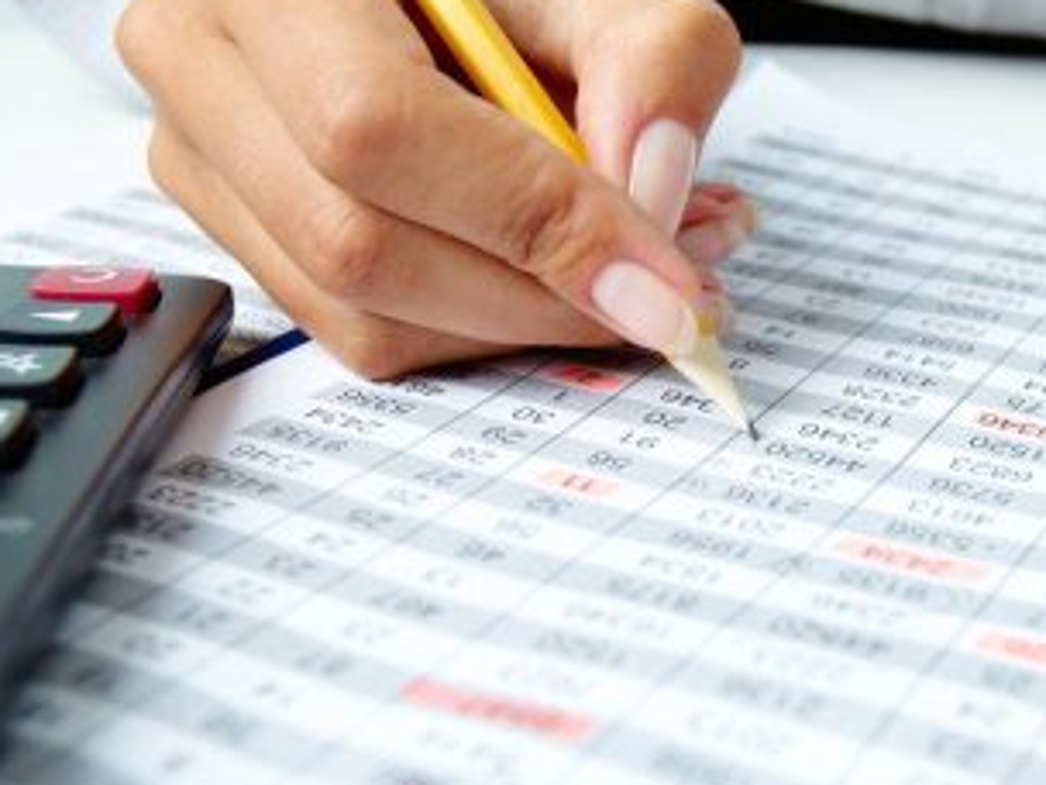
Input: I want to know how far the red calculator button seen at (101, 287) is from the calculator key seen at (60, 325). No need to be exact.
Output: 1 cm
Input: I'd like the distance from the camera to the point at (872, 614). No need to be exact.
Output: 30 cm
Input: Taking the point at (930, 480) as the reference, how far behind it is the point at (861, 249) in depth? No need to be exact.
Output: 7 cm
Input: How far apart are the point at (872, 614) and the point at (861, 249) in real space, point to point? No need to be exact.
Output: 11 cm
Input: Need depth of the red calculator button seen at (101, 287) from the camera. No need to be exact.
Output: 33 cm
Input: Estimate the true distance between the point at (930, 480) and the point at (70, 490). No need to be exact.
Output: 10 cm
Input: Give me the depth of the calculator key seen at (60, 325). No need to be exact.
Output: 32 cm
